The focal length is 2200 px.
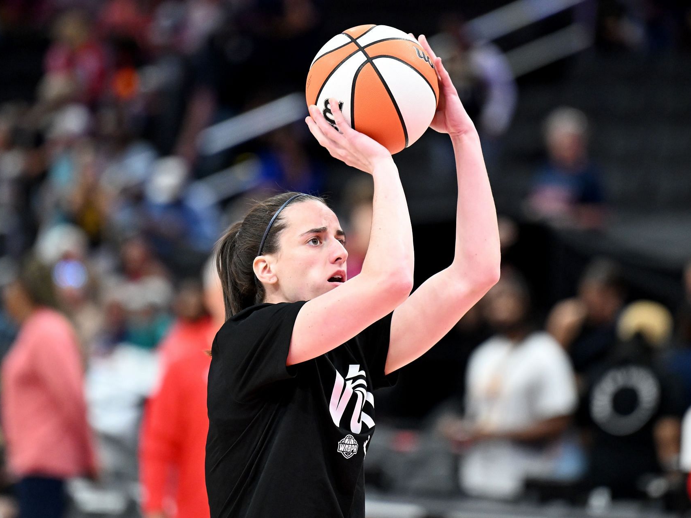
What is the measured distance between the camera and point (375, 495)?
1363cm

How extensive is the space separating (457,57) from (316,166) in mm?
2226

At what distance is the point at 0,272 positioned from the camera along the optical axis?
24579 mm

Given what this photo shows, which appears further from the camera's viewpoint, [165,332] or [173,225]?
[173,225]

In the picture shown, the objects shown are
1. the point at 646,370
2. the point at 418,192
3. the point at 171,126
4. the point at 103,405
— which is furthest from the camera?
the point at 171,126

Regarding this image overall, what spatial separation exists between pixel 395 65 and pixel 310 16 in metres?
19.2

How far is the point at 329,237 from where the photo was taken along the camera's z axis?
548 cm

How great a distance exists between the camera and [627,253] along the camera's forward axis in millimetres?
17311

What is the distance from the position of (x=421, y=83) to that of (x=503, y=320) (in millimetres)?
8435

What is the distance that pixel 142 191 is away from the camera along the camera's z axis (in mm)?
23565

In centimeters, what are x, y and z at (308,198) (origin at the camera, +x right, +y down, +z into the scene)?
(-9, -15, 563)

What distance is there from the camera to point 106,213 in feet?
73.5

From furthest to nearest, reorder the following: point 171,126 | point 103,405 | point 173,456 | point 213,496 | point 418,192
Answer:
point 171,126
point 418,192
point 103,405
point 173,456
point 213,496

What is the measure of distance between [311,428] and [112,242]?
17116 mm

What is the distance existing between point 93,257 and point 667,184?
575 centimetres

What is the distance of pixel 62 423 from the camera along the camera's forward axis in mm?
12537

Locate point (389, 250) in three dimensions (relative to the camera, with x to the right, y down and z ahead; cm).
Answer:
(10, -2, 505)

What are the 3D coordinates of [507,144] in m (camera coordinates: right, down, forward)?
(1.72, -1.21, 23.32)

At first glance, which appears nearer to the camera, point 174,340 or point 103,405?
point 174,340

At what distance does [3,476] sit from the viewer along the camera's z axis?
49.5ft

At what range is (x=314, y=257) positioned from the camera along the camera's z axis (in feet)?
17.8

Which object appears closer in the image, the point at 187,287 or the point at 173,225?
the point at 187,287

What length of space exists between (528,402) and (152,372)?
14.3ft
